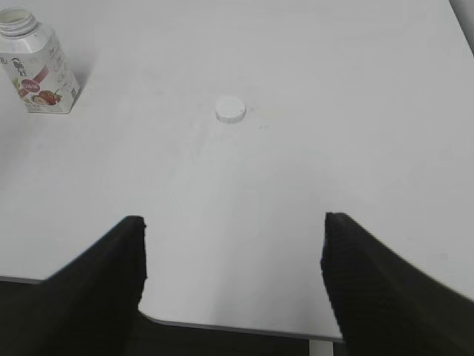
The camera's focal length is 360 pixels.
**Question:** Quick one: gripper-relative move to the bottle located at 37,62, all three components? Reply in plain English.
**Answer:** Approximately 8.4 inches left, 0.3 inches up and 12.6 inches forward.

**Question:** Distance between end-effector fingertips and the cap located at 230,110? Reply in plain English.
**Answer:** Around 13.6 inches to the cap located at 230,110.

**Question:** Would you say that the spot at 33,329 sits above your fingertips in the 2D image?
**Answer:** No.

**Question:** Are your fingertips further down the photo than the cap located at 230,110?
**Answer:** Yes.

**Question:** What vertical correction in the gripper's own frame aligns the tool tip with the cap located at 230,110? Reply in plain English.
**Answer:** The up/down offset of the cap located at 230,110 from the tool axis, in the end effector's frame, is 2.1 inches down.

